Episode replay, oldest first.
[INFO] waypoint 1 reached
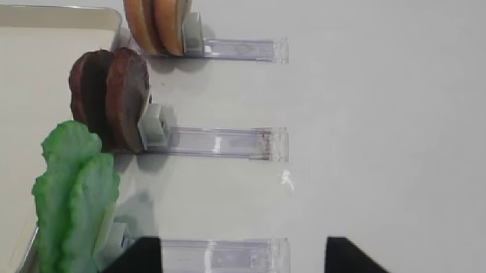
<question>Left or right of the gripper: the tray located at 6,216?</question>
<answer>Left</answer>
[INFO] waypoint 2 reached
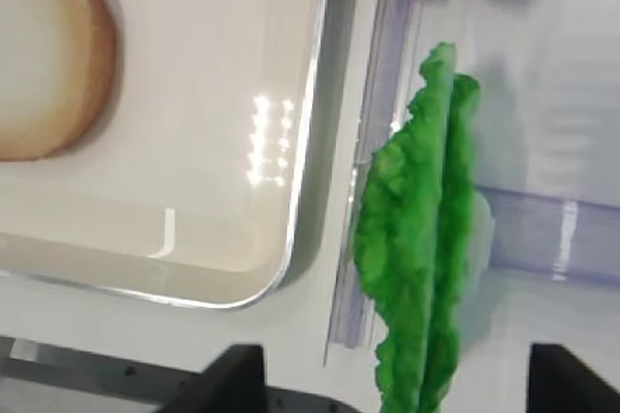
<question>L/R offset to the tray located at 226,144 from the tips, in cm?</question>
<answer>Left: 7.0 cm</answer>
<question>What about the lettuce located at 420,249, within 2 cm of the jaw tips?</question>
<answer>No</answer>
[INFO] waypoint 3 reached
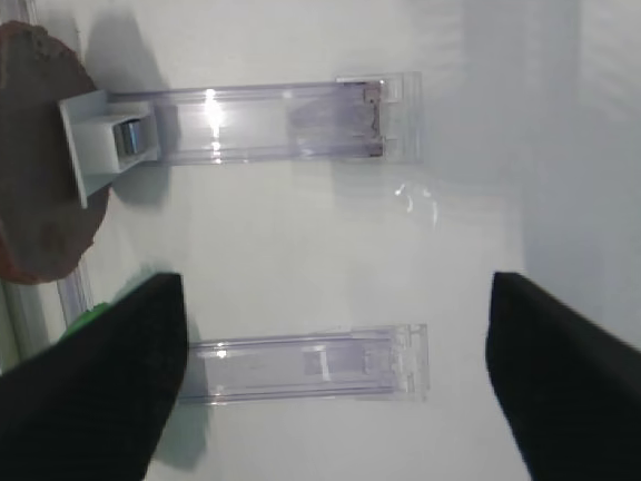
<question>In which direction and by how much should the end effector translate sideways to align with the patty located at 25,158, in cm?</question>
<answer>Left: 10.1 cm</answer>
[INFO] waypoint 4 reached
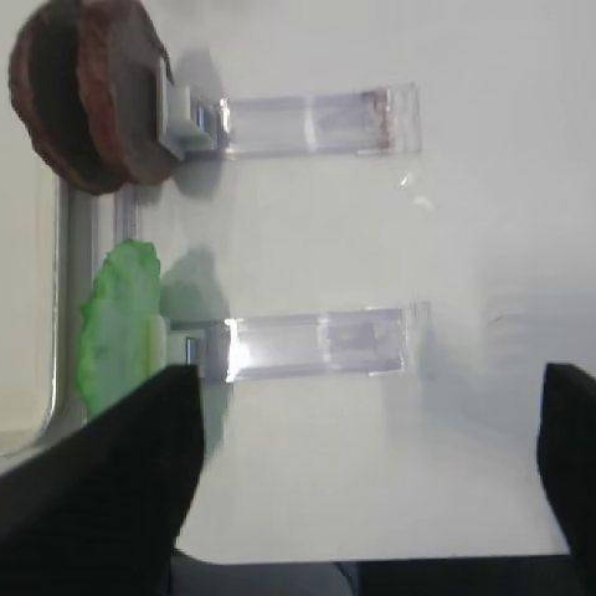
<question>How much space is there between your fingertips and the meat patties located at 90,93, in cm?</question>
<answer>21.5 cm</answer>
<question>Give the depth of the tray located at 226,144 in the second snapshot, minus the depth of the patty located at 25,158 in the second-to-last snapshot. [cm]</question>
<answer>11.0 cm</answer>
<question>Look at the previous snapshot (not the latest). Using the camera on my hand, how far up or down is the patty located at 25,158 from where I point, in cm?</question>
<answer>Up: 1.4 cm</answer>
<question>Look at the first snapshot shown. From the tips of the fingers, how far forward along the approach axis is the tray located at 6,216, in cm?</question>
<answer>23.1 cm</answer>
